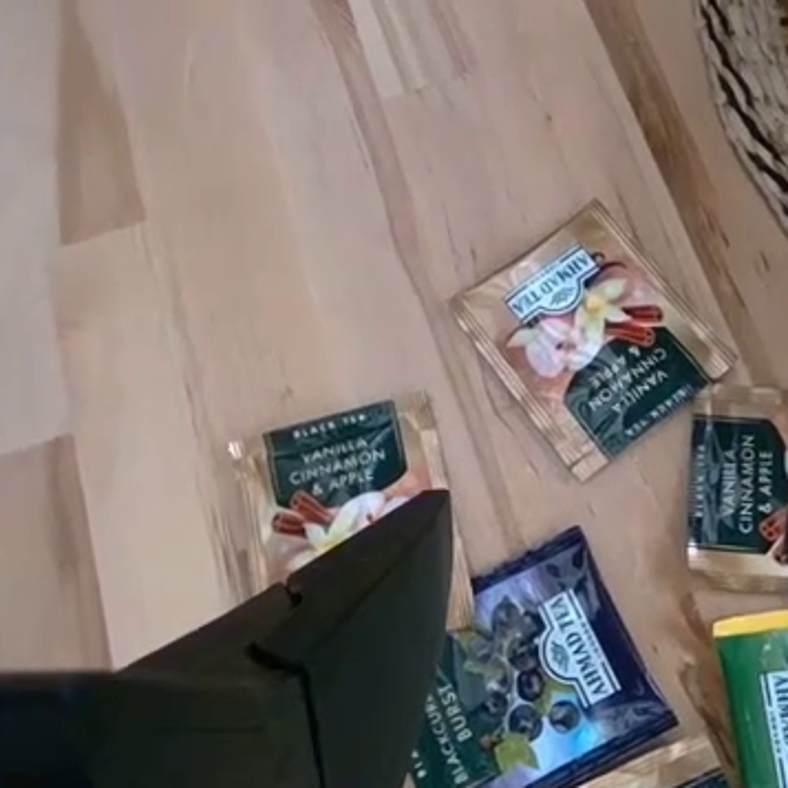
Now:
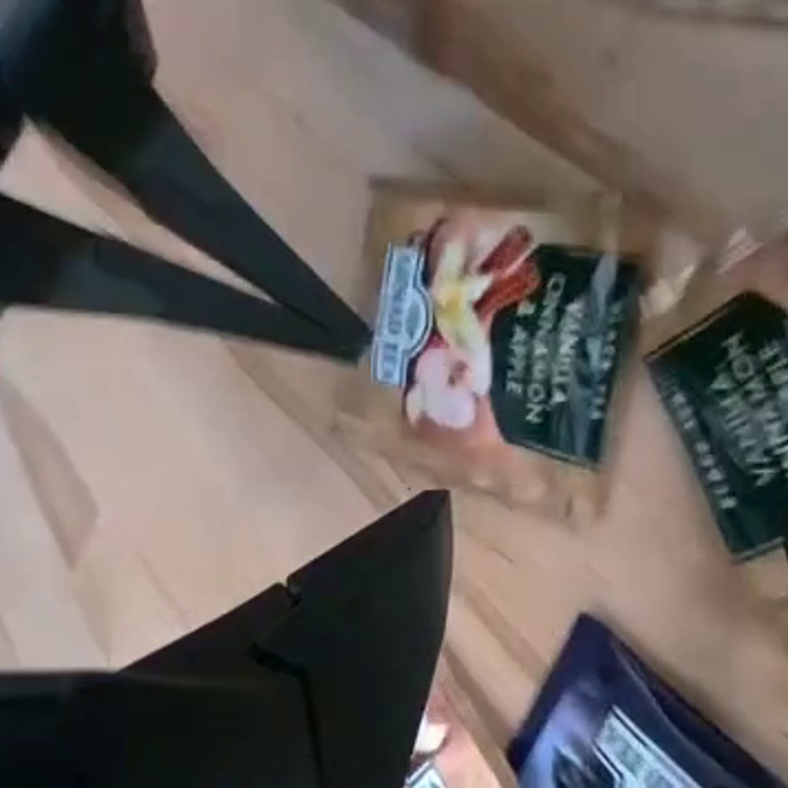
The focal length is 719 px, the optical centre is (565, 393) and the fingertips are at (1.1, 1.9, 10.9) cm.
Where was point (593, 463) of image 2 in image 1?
[610, 455]
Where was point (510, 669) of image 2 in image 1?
[493, 529]
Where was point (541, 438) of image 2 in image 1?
[587, 418]
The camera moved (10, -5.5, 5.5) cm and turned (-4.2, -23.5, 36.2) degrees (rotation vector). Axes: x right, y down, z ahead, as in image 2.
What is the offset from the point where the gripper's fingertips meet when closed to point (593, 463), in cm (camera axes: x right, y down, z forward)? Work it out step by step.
Match in image 1: (610, 455)
Lens distortion: small
With the camera's turn undone = (610, 455) rotated by (4.2, 23.5, -36.2) degrees = (927, 267)
Parallax in x = 927 - 593 = 334 px
Pixels from centre = 927 - 565 = 362 px
Depth = (focal length * move right - pixels from centre * move ahead) / parallax = (719 * 10 - 362 * 5.5) / 334 = (7190 - 1991) / 334 = 5199 / 334 = 15.6 cm
Right of the camera = (x - centre x) * depth / focal length = (593 - 565) * 15.6 / 719 = 0.6 cm
Down from the camera = (y - centre y) * depth / focal length = (463 - 393) * 15.6 / 719 = 1.5 cm
From the fingertips = (right, down, depth) - fingertips = (0.6, 1.5, 15.6) - (1.1, 1.9, 10.9) = (-0.5, -0.4, 4.7) cm
Would closing now pinch that exact spot? no
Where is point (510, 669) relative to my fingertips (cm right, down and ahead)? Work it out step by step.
Match in image 1: (493, 529)
Lens distortion: small
With the camera's turn undone = (493, 529) rotated by (4.2, 23.5, -36.2) degrees = (860, 407)
Parallax in x = 860 - 510 = 350 px
Pixels from centre = 860 - 565 = 295 px
Depth = (focal length * move right - pixels from centre * move ahead) / parallax = (719 * 10 - 295 * 5.5) / 350 = (7190 - 1622.5) / 350 = 5567.5 / 350 = 15.9 cm
Right of the camera = (x - centre x) * depth / focal length = (510 - 565) * 15.9 / 719 = -1.2 cm
Down from the camera = (y - centre y) * depth / focal length = (669 - 393) * 15.9 / 719 = 6.1 cm
From the fingertips = (right, down, depth) - fingertips = (-1.2, 6.1, 15.9) - (1.1, 1.9, 10.9) = (-2.3, 4.2, 5.0) cm
Would closing now pinch that exact spot? no
